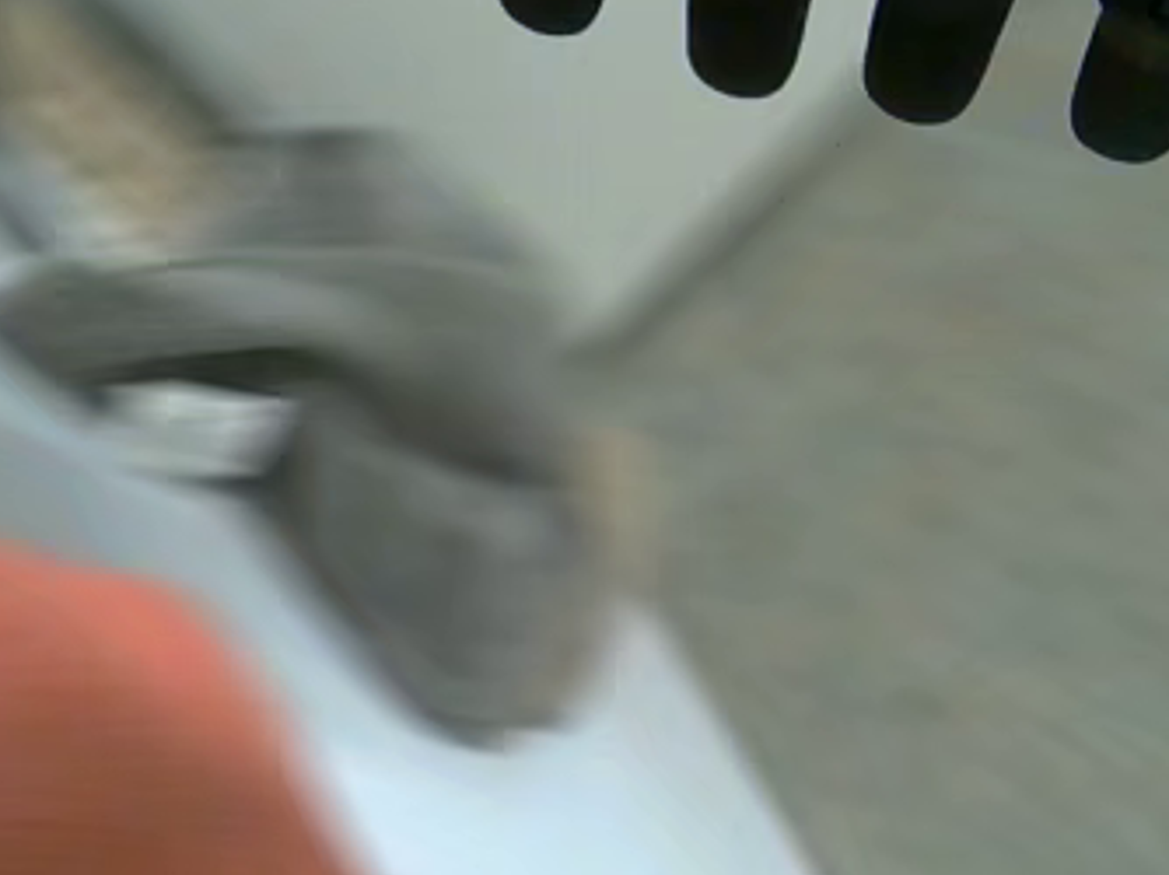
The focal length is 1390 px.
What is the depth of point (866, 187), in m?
0.873
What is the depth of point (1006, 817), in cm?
67.9
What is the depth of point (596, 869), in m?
0.495
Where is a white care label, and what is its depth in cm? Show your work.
Pixel: (173, 428)
Endpoints: (102, 417), (282, 447)
Apparent size = √((282 - 102)² + (447 - 417)²) = 182 px
Physical size ≈ 5.9 cm
Distance from the camera = focal length × physical size / apparent size = 1390 × 5.9 / 182 = 45.1 cm
